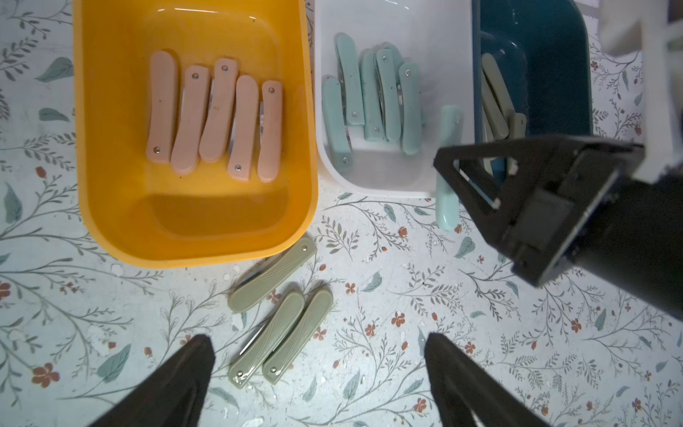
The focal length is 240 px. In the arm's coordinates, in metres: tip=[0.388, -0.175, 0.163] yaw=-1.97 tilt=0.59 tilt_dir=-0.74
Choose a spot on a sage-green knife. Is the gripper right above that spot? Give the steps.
Sage-green knife: at (254, 288)
Where the gripper would land: (292, 277)
Error right in the image: about -0.037 m
Error up in the image: about -0.008 m
Image right, in the arm's axes = (cos(yaw), sin(yaw)) = (cos(-1.97), sin(-1.97)) = (-0.389, -0.921)
Image up, in the arm's axes = (-sin(yaw), cos(yaw)) = (0.921, -0.389)
Move = error right * image right + error up * image up = -0.037 * (-0.389, -0.921) + (-0.008) * (0.921, -0.389) = (0.007, 0.037) m
Goal = tip + move = (0.388, -0.175) + (0.007, 0.037) = (0.395, -0.138) m
Distance to move = sqrt(0.007^2 + 0.037^2) = 0.038 m
Lined up (within 0.02 m)? 0.038 >= 0.02, so no
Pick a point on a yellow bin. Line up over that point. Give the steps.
Yellow bin: at (162, 220)
Where the gripper would land: (292, 277)
Error right in the image: about -0.122 m
Error up in the image: about 0.056 m
Image right, in the arm's axes = (cos(yaw), sin(yaw)) = (cos(-1.97), sin(-1.97)) = (-0.389, -0.921)
Image up, in the arm's axes = (-sin(yaw), cos(yaw)) = (0.921, -0.389)
Move = error right * image right + error up * image up = -0.122 * (-0.389, -0.921) + 0.056 * (0.921, -0.389) = (0.099, 0.091) m
Goal = tip + move = (0.388, -0.175) + (0.099, 0.091) = (0.487, -0.084) m
Distance to move = sqrt(0.099^2 + 0.091^2) = 0.134 m
Lined up before moving (within 0.02 m)? 0.134 >= 0.02, so no
